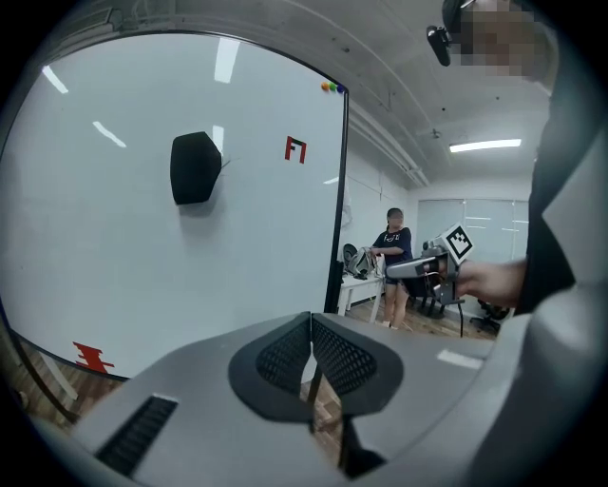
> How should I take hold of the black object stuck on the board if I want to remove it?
Grip it gently by its sides and pull it straight away from the board, without scraping the surface.
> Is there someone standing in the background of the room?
Yes, a person in a dark top is standing near a white table.
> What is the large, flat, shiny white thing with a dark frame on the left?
It's a whiteboard.
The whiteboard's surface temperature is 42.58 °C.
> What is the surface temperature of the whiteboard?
42.58 °C
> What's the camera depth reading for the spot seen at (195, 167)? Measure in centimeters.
Approximately 16.9 cm.
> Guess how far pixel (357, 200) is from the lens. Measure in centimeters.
Approximately 224.4 cm.
